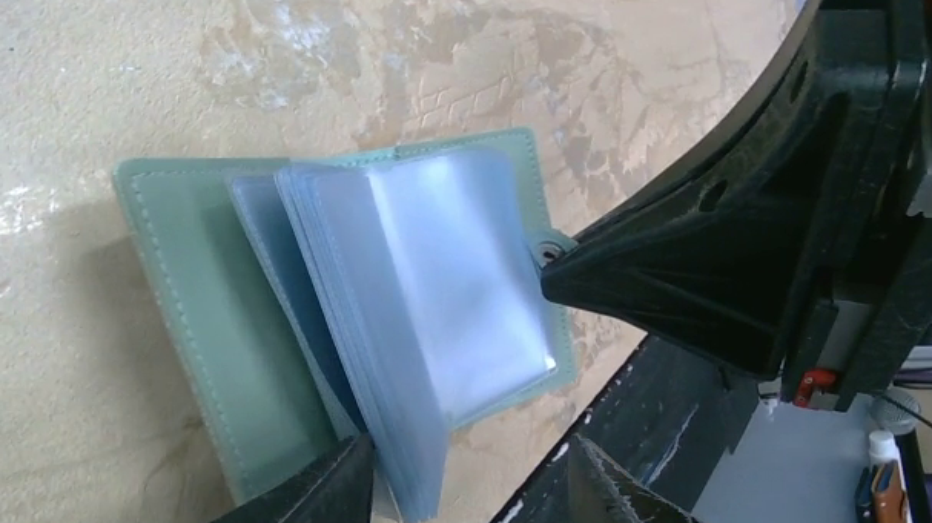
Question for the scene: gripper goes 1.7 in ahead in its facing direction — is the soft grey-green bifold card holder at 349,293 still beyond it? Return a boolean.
False
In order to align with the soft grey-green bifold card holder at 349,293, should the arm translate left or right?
Left.
